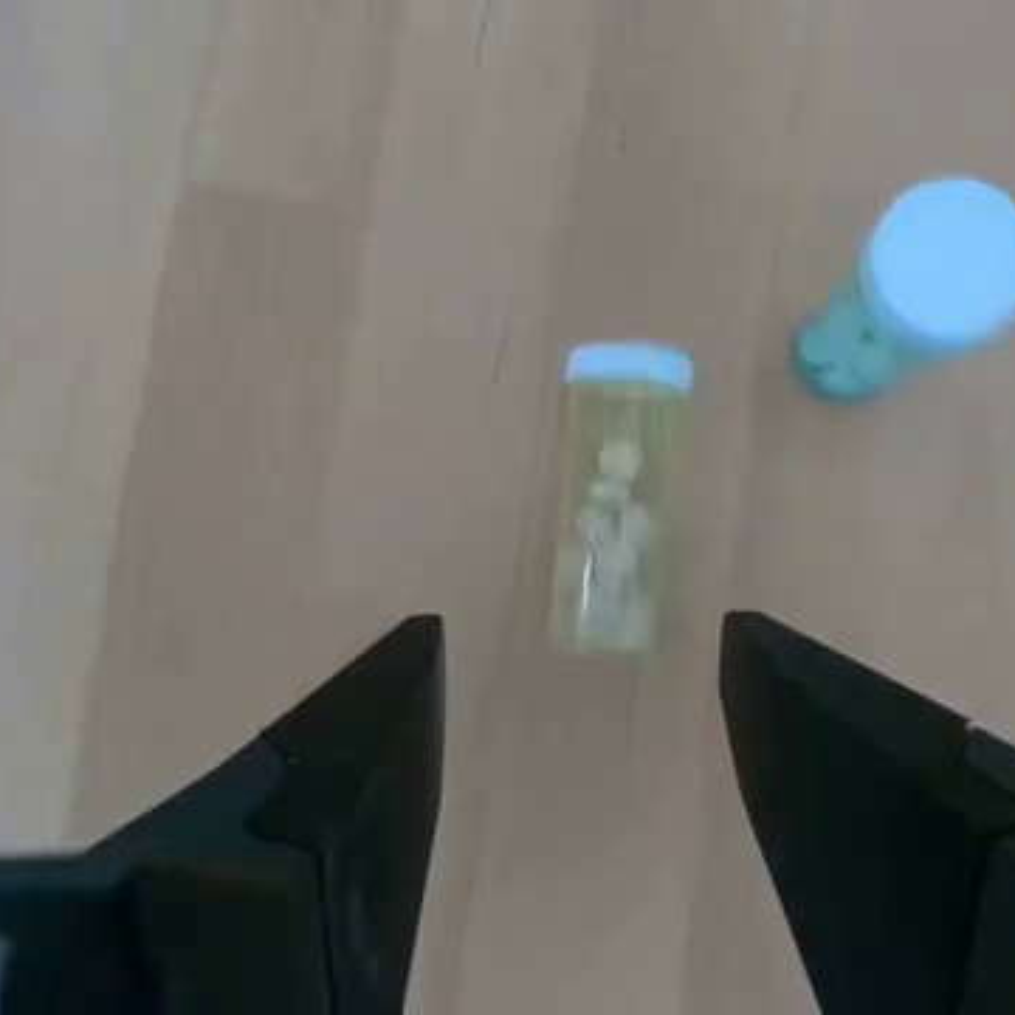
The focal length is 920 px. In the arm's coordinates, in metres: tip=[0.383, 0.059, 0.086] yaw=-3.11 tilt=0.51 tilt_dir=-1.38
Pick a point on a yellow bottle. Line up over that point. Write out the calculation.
Yellow bottle: at (616, 531)
Where the gripper would land: (599, 652)
Offset right in the picture ≈ 0.004 m
Offset up in the picture ≈ 0.027 m
Picture right, in the arm's axes = (cos(yaw), sin(yaw)) = (cos(-3.11), sin(-3.11)) = (-1.000, -0.032)
Picture up, in the arm's axes = (-sin(yaw), cos(yaw)) = (0.032, -1.000)
Move = offset right · picture right + offset up · picture up = 0.004 · (-1.000, -0.032) + 0.027 · (0.032, -1.000) = (-0.003, -0.027) m
Target = tip + move = (0.383, 0.059) + (-0.003, -0.027) = (0.380, 0.032) m
Length of the move = √((-0.003)² + (-0.027)²) = 0.027 m
Lined up already (within 0.02 m)? 0.027 ≥ 0.02, so no
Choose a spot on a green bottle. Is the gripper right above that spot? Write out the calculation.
Green bottle: at (914, 291)
Where the gripper would land: (599, 652)
Offset right in the picture ≈ 0.051 m
Offset up in the picture ≈ 0.057 m
Picture right, in the arm's axes = (cos(yaw), sin(yaw)) = (cos(-3.11), sin(-3.11)) = (-1.000, -0.032)
Picture up, in the arm's axes = (-sin(yaw), cos(yaw)) = (0.032, -1.000)
Move = offset right · picture right + offset up · picture up = 0.051 · (-1.000, -0.032) + 0.057 · (0.032, -1.000) = (-0.049, -0.059) m
Target = tip + move = (0.383, 0.059) + (-0.049, -0.059) = (0.334, 0.000) m
Length of the move = √((-0.049)² + (-0.059)²) = 0.077 m
Lined up (within 0.02 m)? 0.077 ≥ 0.02, so no
